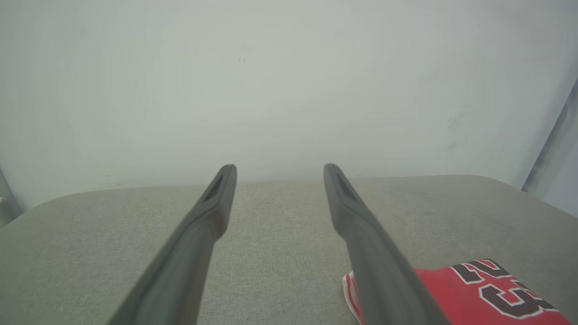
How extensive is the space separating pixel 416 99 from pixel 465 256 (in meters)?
0.521

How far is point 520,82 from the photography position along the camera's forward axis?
73.3 centimetres

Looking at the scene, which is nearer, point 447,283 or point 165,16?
point 447,283

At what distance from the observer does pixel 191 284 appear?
2.42 inches

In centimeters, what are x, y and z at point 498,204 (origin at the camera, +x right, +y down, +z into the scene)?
(43.7, 10.4, 44.6)

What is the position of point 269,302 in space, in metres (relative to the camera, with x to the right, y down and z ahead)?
(-0.020, 0.159, 0.235)

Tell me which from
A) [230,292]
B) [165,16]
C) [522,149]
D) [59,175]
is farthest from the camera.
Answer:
[522,149]

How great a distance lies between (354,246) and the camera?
0.072 m

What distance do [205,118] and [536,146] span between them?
1.274 metres

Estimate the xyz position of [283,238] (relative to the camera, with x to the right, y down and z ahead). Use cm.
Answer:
(-0.8, 12.2, 32.2)

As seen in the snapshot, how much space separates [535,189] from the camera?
0.871m

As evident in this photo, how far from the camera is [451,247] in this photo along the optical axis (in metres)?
0.321

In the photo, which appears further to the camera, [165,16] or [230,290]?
[165,16]

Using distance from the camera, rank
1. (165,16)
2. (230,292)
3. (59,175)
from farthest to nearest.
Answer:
1. (59,175)
2. (165,16)
3. (230,292)

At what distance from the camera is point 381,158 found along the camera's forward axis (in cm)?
74.9

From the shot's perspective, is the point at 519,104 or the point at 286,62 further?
the point at 519,104

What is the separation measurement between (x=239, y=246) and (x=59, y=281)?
8.16 inches

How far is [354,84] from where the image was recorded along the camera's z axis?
2.083 ft

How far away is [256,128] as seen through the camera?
631 millimetres

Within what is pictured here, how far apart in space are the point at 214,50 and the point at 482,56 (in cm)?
80.2

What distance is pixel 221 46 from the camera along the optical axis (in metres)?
0.539

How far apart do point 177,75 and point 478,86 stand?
91.9 cm

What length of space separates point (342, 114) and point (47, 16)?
0.746 m
